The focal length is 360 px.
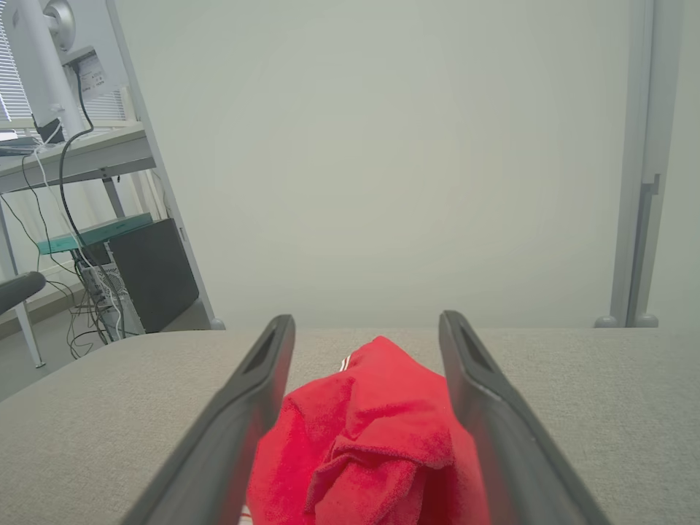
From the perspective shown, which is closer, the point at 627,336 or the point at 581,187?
the point at 627,336

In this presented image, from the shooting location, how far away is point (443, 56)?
64.0 centimetres

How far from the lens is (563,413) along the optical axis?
0.28 metres

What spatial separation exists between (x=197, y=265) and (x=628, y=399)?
3.118ft

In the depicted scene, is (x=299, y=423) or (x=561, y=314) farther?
(x=561, y=314)

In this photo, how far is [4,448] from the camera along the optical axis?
37.7cm

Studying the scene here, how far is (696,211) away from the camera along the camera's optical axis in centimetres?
57.5

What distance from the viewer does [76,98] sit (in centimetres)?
113.2

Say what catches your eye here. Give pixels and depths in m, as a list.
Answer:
- garment [362, 436]: 0.161 m

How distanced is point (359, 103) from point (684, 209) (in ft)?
1.96

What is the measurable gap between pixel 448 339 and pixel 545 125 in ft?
2.16

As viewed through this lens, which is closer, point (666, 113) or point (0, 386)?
point (666, 113)

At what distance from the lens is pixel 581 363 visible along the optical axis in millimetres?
352

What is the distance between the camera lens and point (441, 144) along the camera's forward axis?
68.3 centimetres

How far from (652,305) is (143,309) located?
179.0 centimetres

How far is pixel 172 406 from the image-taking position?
1.289ft

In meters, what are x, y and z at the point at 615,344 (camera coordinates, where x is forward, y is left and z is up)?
(0.379, -0.295, -0.091)

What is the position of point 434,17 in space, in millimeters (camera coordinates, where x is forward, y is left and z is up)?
(627, -143, 410)
